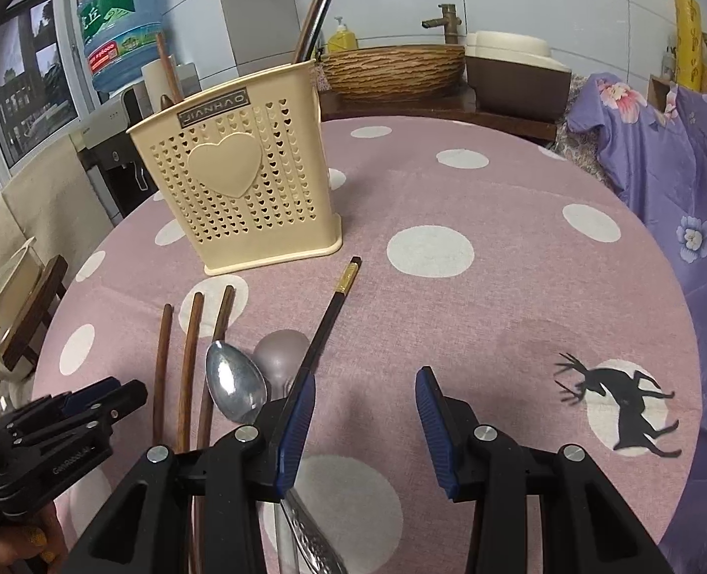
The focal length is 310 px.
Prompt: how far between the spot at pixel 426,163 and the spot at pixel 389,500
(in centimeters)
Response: It comes to 36.7cm.

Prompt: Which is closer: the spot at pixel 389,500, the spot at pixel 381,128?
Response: Should be the spot at pixel 389,500.

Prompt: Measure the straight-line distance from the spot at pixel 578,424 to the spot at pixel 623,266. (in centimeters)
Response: They're about 16.9cm apart.

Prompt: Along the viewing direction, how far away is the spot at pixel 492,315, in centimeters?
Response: About 19.2cm from the camera.

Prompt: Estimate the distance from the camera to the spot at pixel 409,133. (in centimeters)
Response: I'd say 46.4cm.

